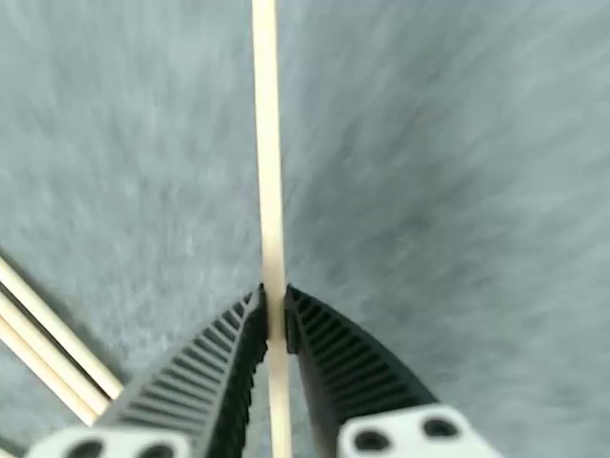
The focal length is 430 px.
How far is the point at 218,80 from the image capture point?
0.185m

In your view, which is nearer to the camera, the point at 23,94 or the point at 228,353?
the point at 228,353

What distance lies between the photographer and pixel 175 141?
0.183 m

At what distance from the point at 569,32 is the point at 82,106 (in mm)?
216

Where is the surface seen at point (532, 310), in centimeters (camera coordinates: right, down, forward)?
(10.1, 3.6, 19.2)

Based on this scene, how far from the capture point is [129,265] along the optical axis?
181mm

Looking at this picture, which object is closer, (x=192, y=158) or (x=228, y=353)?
(x=228, y=353)

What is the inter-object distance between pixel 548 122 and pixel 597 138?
0.95 inches

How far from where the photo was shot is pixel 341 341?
0.339ft

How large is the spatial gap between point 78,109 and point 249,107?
0.071m

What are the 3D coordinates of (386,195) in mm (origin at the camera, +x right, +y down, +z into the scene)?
(36, -14, 189)

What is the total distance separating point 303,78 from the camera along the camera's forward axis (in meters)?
0.188

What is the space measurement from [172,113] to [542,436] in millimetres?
212

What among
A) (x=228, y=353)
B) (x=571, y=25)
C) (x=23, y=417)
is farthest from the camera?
(x=571, y=25)

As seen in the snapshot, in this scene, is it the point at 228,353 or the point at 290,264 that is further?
the point at 290,264

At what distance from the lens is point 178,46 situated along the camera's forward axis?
7.24 inches

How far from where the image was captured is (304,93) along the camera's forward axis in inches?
7.39

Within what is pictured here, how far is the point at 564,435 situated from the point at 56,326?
0.728ft

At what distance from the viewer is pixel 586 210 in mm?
195

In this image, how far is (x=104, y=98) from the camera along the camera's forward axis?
18.1cm

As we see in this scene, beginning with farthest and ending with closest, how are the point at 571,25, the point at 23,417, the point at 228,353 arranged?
1. the point at 571,25
2. the point at 23,417
3. the point at 228,353

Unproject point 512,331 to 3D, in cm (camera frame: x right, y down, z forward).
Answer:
(9.1, 4.5, 19.1)

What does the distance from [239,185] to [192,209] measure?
2.3cm
